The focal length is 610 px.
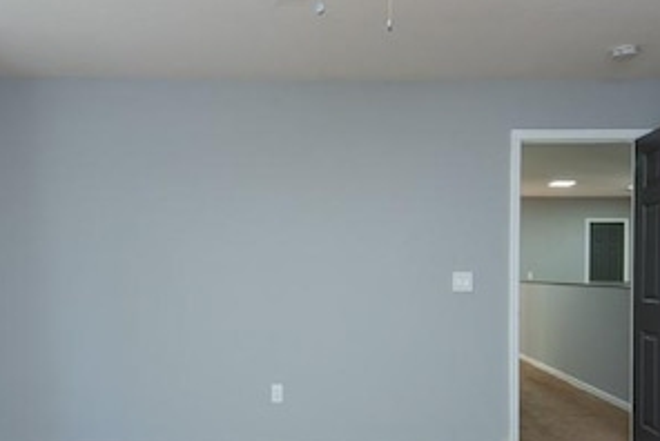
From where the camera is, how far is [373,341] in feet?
12.4

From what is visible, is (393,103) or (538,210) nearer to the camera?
(393,103)

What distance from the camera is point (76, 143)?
154 inches

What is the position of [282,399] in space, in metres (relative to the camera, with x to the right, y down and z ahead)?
(-0.30, 1.14, 3.75)

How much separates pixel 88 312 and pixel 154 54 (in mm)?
1633

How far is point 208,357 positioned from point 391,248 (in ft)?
4.40

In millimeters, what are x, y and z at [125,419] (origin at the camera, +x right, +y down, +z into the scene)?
(-1277, 1265, 3756)

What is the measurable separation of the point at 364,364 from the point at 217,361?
0.93 meters

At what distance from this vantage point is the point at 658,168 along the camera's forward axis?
11.4 feet

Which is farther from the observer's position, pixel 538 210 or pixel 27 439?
pixel 538 210

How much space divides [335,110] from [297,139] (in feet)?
0.98

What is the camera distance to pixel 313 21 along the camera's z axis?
9.85 ft

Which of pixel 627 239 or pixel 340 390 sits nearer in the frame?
pixel 340 390

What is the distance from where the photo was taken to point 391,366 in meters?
3.74

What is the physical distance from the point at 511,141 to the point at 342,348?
5.53 feet

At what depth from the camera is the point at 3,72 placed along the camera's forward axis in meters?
3.84

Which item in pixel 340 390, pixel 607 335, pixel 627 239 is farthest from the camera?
pixel 627 239

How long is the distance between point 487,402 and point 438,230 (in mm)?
1121

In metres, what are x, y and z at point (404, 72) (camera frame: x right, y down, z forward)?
(0.45, -0.87, 3.71)

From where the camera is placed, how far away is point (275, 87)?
392 centimetres

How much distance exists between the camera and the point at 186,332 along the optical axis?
3.81m

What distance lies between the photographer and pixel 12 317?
12.6 ft

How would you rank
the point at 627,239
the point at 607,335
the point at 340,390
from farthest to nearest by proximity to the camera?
the point at 627,239 → the point at 607,335 → the point at 340,390
